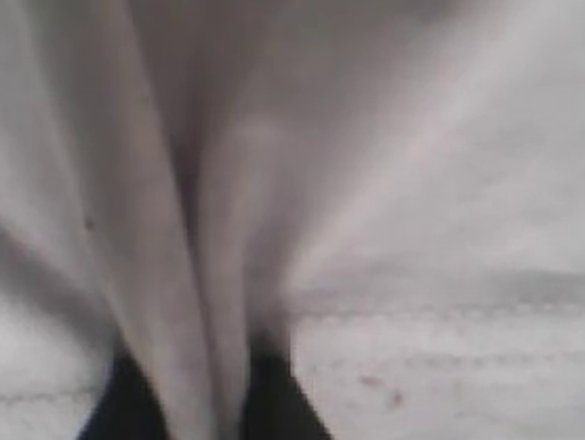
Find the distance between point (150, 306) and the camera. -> 4.6 inches.
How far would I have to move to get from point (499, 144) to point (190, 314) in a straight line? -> 1.5 inches.
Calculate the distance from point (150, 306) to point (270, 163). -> 0.8 inches.
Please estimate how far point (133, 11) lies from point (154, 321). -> 1.4 inches.
